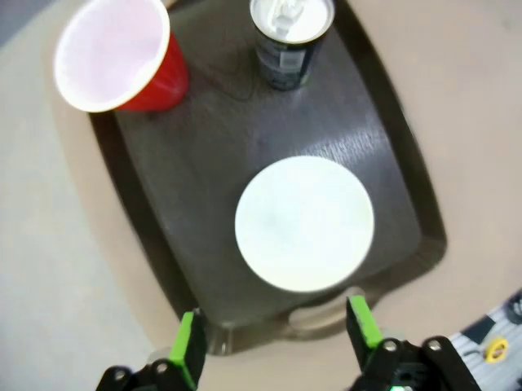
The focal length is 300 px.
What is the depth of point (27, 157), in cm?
29.8
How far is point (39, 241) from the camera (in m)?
0.308
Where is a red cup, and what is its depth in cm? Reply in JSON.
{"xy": [118, 57], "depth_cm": 21.0}
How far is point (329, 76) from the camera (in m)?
0.272
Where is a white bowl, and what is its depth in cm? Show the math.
Pixel: (303, 222)
Edge pixels: (235, 224), (373, 224)
Size in pixels = 373 - 235 = 138 px
Real size ≈ 11.4 cm
Distance from the camera = focal length × real size / size in pixels = 300 × 11.4 / 138 = 24.8 cm
